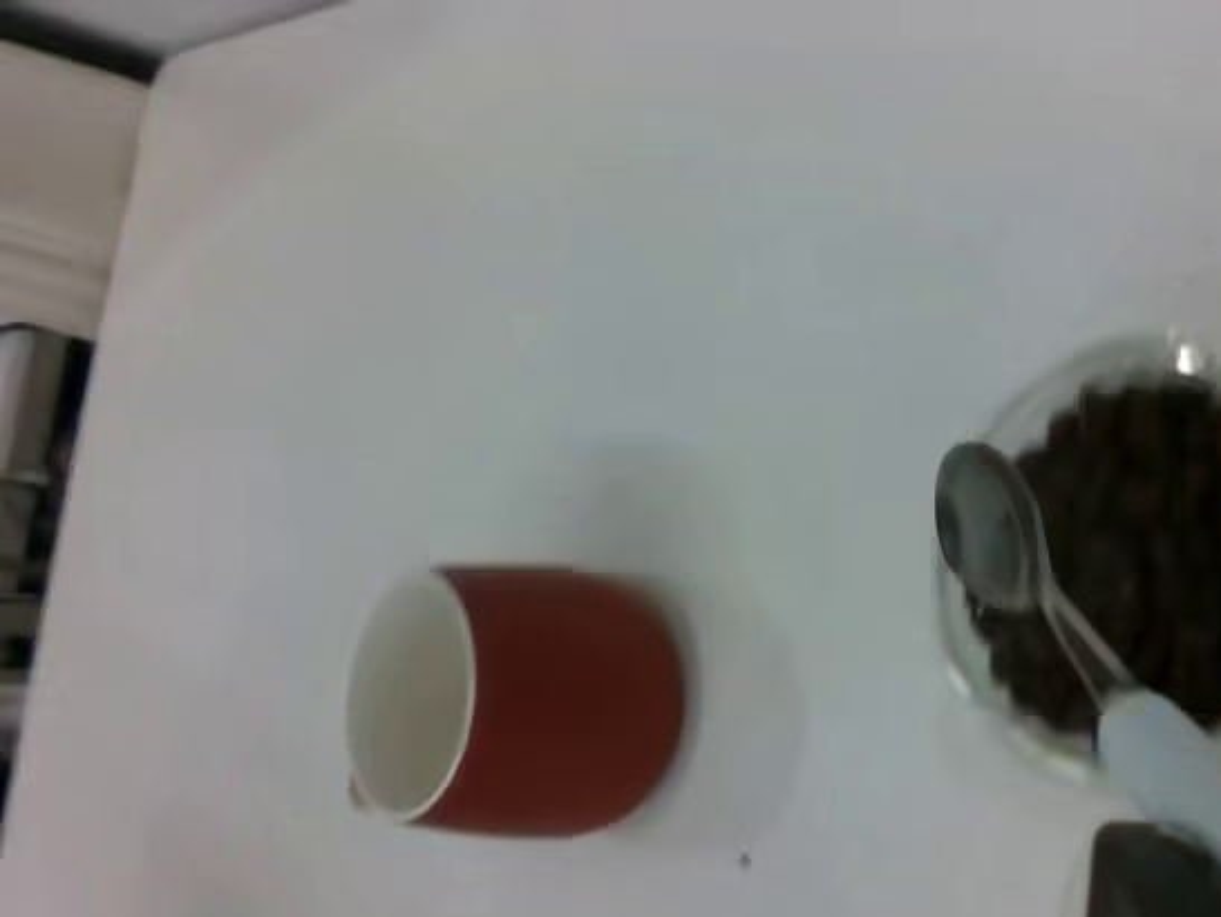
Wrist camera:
**For my lab report, what is the width of the red cup, in m? Tell me briefly.**
The red cup is approximately 0.112 meters in width.

**Distance of the red cup from the lens, in m? Tell me briefly.**
In this image, the depth of the red cup is roughly 0.410 meters.

